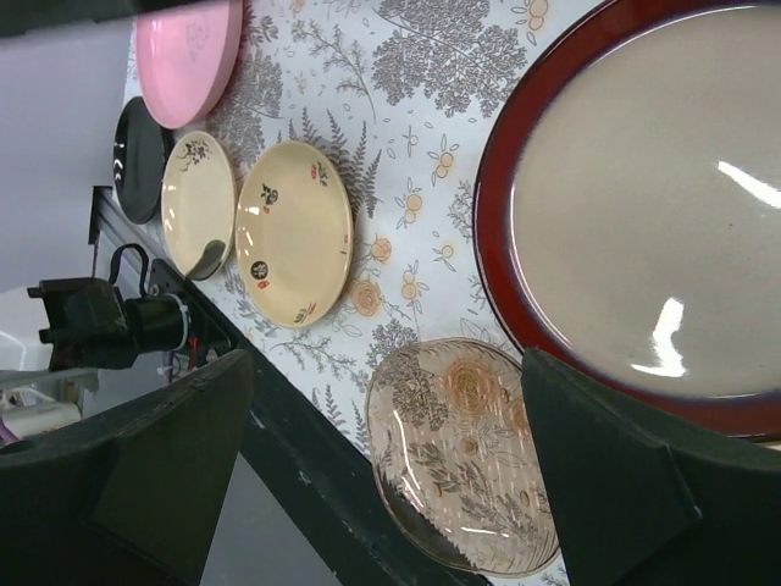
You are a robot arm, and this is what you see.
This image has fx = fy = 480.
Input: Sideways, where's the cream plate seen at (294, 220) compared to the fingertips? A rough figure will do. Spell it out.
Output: Eight centimetres left.
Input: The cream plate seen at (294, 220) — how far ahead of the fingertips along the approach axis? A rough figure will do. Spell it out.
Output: Twenty-three centimetres.
